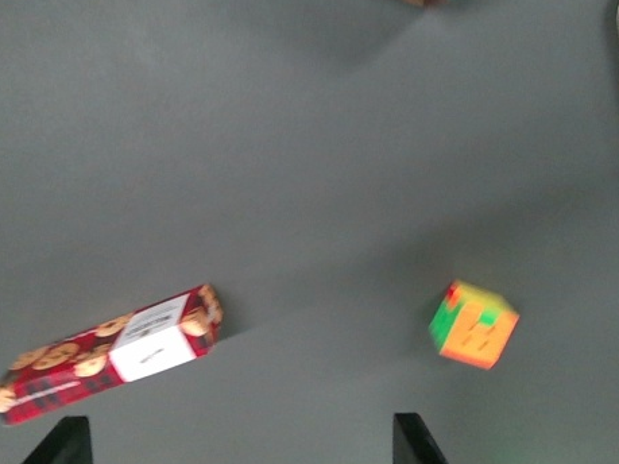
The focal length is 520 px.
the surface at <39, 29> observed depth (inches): 18.4
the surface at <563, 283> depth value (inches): 22.0
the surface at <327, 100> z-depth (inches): 19.6
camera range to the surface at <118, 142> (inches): 19.6
